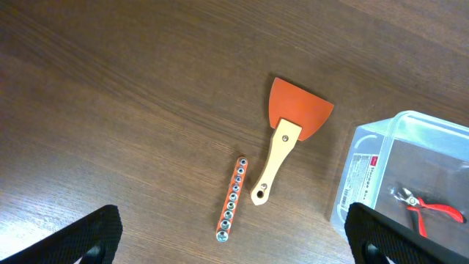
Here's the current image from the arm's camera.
Say the container at (409, 150) is blown leftward. Does it drift toward the edge or the middle of the image? the middle
For the container at (409, 150) to come late in a sideways sweep across the picture, which side should the sweep start on, right or left? left
